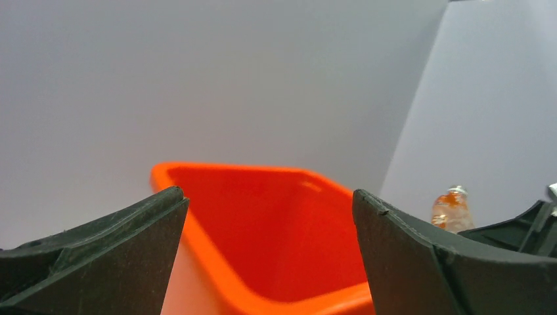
By how much should the gripper move forward to bring its tips level with the bin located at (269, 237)? -> 13.7 centimeters
